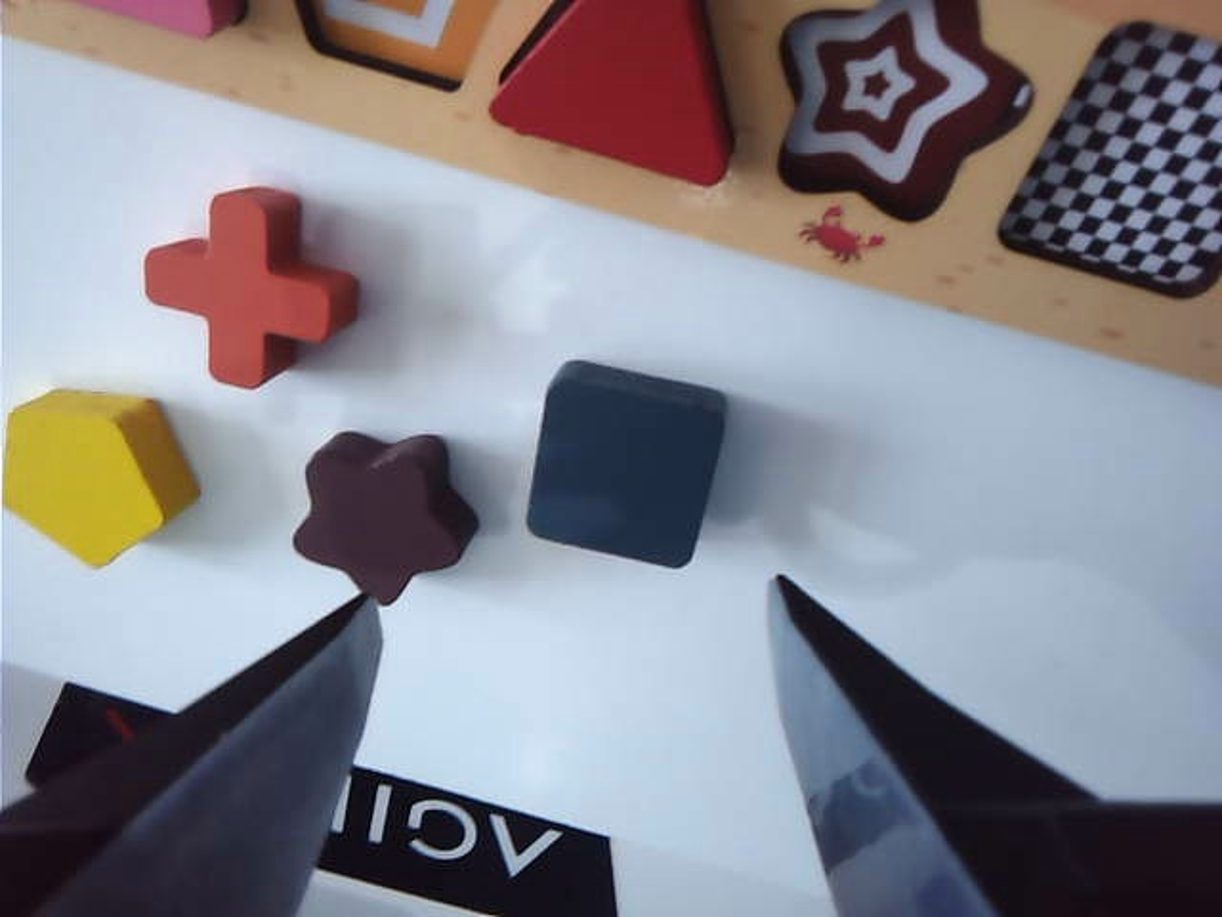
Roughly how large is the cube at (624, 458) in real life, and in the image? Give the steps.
True size ~ 3.3 cm
Opposite edges: (605, 550), (643, 375)
Size in pixels = sqrt((643 - 605)**2 + (550 - 375)**2) = 179 px
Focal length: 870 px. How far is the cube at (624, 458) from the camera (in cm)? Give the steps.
Depth = focal length * true size / size in pixels = 870 * 3.3 / 179 = 16.0 cm
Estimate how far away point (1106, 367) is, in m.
0.147
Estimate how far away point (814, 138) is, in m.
0.131
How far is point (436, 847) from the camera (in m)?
0.270
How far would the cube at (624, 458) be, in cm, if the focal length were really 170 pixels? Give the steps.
Depth = focal length * true size / size in pixels = 170 * 3.3 / 179 = 3.1 cm
